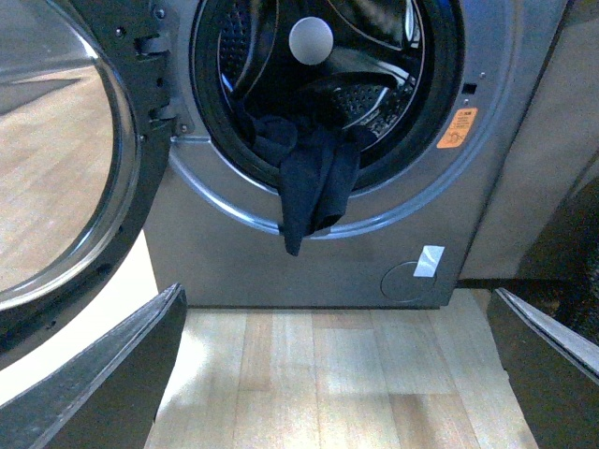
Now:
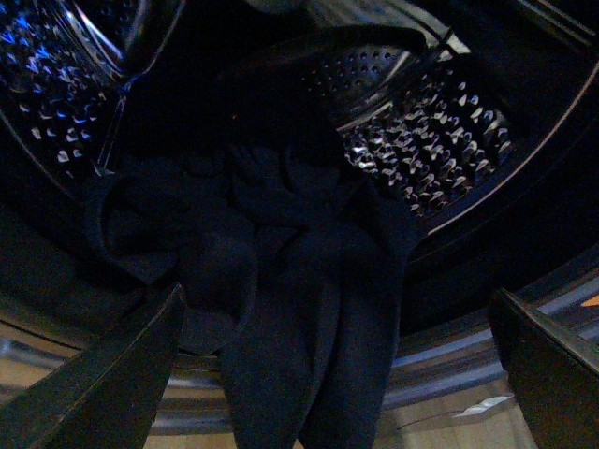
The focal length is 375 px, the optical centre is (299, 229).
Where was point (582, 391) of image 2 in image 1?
on the gripper
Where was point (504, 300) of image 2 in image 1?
on the gripper
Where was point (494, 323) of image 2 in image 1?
on the gripper
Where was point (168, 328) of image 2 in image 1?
on the gripper
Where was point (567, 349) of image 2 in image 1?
on the gripper
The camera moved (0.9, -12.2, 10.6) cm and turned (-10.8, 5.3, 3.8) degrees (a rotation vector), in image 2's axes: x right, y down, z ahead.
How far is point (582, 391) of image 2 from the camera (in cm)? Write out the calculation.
Match in image 1: it moves with the camera, so can't triangulate
Depth ≈ 7.0 cm
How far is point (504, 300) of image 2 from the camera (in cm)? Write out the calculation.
Match in image 1: it moves with the camera, so can't triangulate
Depth ≈ 9.2 cm
